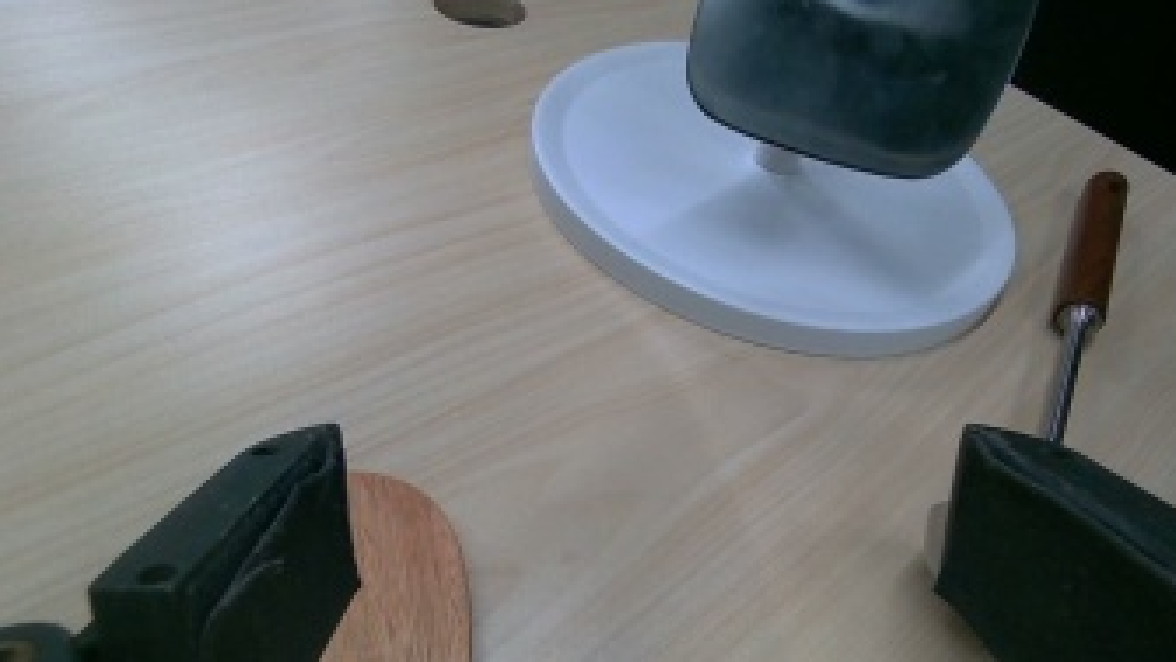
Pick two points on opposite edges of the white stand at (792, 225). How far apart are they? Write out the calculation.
True span ≈ 19.1 cm
Opposite edges: (535, 120), (989, 305)
Apparent span = √((989 - 535)² + (305 - 120)²) = 490 px
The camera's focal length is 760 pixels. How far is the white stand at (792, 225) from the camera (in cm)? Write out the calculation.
Depth = focal length × true span / apparent span = 760 × 19.1 / 490 = 29.6 cm
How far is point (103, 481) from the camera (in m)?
0.19
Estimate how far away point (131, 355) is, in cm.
22.0
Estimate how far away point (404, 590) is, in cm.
17.9
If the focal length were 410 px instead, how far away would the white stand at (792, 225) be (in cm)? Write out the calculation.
Depth = focal length × true span / apparent span = 410 × 19.1 / 490 = 16.0 cm
